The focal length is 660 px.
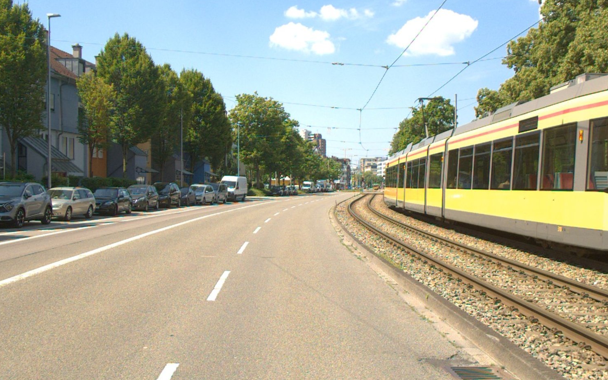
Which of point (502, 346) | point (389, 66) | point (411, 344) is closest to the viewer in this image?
point (502, 346)

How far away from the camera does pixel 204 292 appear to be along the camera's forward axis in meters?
9.43

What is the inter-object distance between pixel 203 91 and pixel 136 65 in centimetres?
2207

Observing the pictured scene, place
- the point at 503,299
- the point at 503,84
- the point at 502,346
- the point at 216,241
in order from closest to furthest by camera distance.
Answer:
the point at 502,346 → the point at 503,299 → the point at 216,241 → the point at 503,84

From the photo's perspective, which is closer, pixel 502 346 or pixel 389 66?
pixel 502 346

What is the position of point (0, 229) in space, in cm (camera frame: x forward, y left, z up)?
(2389, 1101, -138)

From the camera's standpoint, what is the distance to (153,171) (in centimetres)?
5830

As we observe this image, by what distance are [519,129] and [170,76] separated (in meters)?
50.4

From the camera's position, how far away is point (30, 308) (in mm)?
7941

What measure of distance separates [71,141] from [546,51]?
37045mm

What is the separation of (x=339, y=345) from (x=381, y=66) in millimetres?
19602

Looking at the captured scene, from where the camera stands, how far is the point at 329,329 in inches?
282

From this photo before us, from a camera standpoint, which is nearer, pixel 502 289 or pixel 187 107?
pixel 502 289

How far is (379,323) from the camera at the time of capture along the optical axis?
25.1 ft

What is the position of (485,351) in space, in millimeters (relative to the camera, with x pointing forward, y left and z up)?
(6477, -1770, -1496)

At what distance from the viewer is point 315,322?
754 centimetres

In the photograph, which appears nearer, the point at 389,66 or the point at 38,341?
the point at 38,341

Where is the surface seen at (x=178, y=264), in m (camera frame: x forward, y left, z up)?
(12.52, 2.38, -1.34)

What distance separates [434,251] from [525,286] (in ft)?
17.6

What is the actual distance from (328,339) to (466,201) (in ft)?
47.9

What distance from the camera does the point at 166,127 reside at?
205 ft

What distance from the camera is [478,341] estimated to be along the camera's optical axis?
679 centimetres

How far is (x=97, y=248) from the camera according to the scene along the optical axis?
49.5ft
